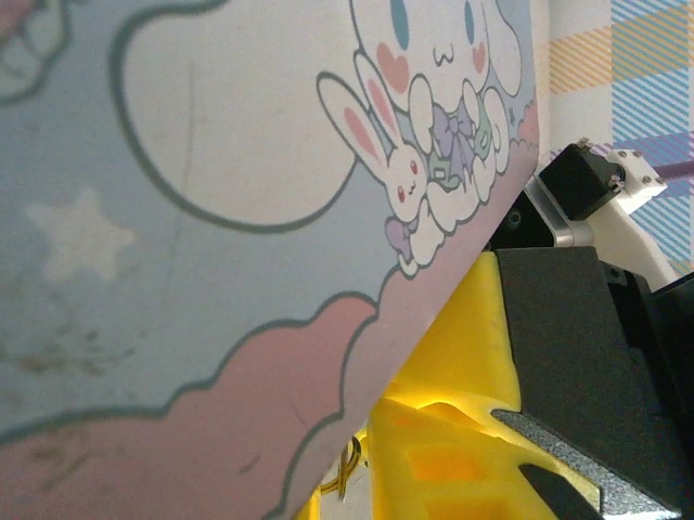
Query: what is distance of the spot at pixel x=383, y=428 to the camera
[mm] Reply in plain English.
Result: The spot at pixel x=383, y=428 sits about 75mm away.
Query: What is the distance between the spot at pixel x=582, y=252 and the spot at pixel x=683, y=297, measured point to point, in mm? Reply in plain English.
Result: The distance is about 33mm.
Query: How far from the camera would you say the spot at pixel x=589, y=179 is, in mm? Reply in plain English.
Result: Around 140mm.
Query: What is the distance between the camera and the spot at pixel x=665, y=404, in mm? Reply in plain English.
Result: About 91mm.
